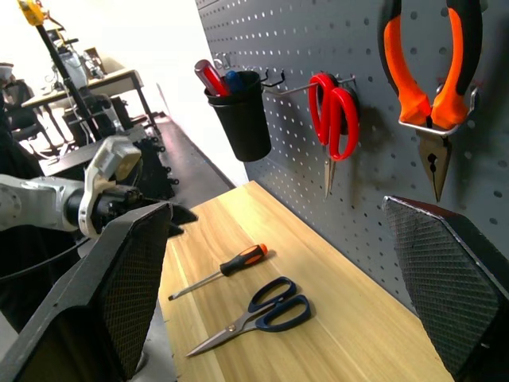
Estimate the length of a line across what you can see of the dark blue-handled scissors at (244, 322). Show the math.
Real size ≈ 16.4 cm
Opposite edges: (194, 348), (300, 295)
Apparent size = sqrt((300 - 194)^2 + (348 - 295)^2) = 119 px
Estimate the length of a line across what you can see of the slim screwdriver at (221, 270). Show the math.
Real size ≈ 18.6 cm
Opposite edges: (168, 297), (267, 248)
Apparent size = sqrt((267 - 168)^2 + (297 - 248)^2) = 110 px
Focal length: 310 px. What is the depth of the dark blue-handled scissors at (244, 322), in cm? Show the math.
Depth = focal length * real size / apparent size = 310 * 16.4 / 119 = 42.7 cm
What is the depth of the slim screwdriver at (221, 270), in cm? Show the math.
Depth = focal length * real size / apparent size = 310 * 18.6 / 110 = 52.4 cm
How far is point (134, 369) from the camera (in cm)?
7.2
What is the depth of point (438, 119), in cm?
19.5
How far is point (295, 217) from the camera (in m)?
0.610
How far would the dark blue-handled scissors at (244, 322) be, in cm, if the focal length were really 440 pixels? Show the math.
Depth = focal length * real size / apparent size = 440 * 16.4 / 119 = 60.6 cm
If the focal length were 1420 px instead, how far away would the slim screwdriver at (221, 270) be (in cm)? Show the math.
Depth = focal length * real size / apparent size = 1420 * 18.6 / 110 = 240.1 cm
